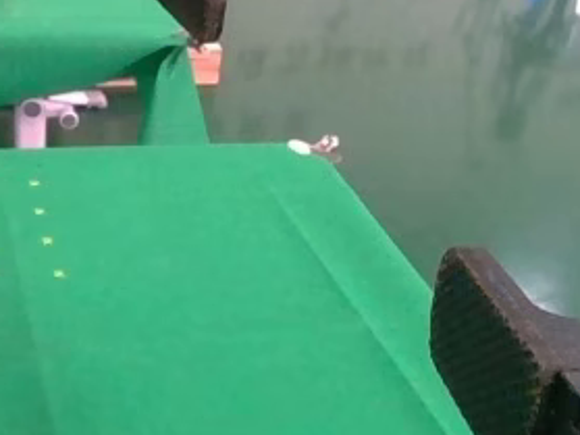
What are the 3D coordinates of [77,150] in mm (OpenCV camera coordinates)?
(-250, -78, 1043)

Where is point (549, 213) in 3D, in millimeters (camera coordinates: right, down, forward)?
(511, -8, 2001)

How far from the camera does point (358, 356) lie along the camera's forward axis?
0.809m

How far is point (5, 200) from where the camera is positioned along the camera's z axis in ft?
3.084

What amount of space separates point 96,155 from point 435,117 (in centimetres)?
140.0

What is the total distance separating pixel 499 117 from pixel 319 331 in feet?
5.339

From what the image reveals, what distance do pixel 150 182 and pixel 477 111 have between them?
1499 mm

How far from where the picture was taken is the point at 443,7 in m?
2.969

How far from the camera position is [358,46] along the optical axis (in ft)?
8.634

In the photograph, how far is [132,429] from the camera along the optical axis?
2.277ft

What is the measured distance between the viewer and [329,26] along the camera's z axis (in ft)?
9.025

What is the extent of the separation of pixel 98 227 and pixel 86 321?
0.150 metres

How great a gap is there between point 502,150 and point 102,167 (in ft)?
4.510

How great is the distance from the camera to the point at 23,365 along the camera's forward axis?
2.412 feet

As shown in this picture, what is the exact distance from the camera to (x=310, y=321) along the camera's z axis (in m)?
0.840

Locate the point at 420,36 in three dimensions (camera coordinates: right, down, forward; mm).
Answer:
(357, -521, 2754)

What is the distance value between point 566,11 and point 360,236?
2.299 metres

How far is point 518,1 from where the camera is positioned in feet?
10.090
